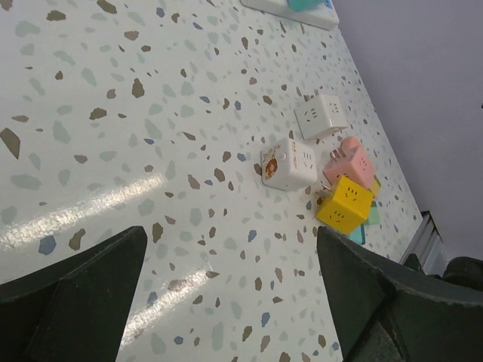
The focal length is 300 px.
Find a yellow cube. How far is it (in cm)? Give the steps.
Location: (344, 210)
Endpoints: (329, 196), (366, 219)
Span in the image = sqrt((366 - 329)^2 + (219 - 196)^2) = 44 px
Actual span ≈ 6.3 cm
Depth = focal length * actual span / span in the image = 300 * 6.3 / 44 = 43.0 cm
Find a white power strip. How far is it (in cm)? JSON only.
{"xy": [324, 18], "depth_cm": 64.3}
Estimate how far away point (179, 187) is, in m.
0.333
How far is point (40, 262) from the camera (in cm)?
23.3
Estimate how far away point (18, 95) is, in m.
0.254
